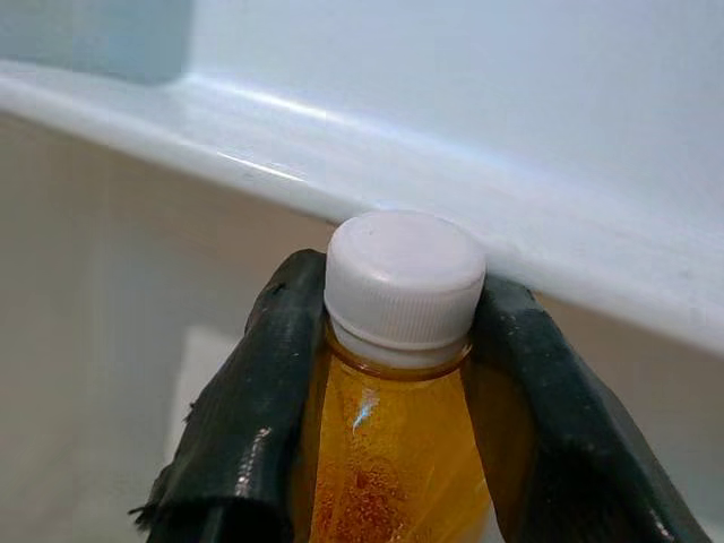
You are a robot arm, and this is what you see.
### Let me check the distance from the spot at (553, 377) to the white cap at (403, 277). Answer in cm. Number only.
2.6

### What distance is the white cap at (403, 277) from the camera at? Answer in cm. Number only.
7.2

### Looking at this photo, what's the depth of the spot at (690, 286)? Answer in cm. Number only.
8.1

